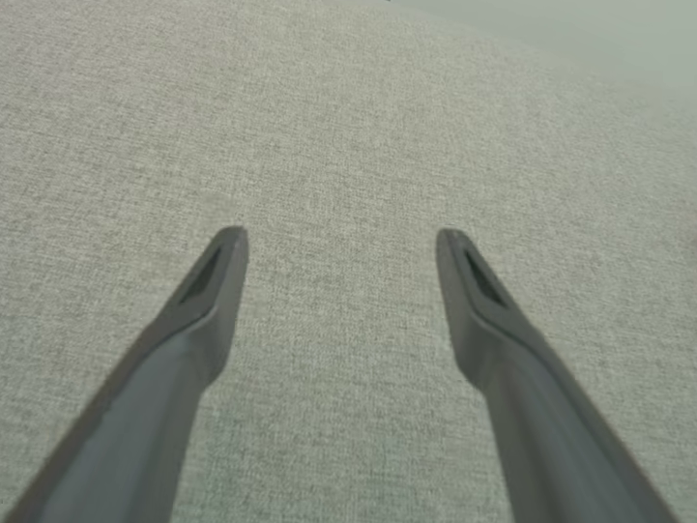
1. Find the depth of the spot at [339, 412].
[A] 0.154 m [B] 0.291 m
[A]
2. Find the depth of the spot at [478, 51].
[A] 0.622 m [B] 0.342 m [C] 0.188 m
[B]
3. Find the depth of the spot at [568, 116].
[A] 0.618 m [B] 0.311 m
[B]
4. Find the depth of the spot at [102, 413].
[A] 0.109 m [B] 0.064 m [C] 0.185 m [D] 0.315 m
[B]
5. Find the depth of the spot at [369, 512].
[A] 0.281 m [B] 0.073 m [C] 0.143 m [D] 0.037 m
[C]
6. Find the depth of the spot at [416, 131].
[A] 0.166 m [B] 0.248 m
[B]
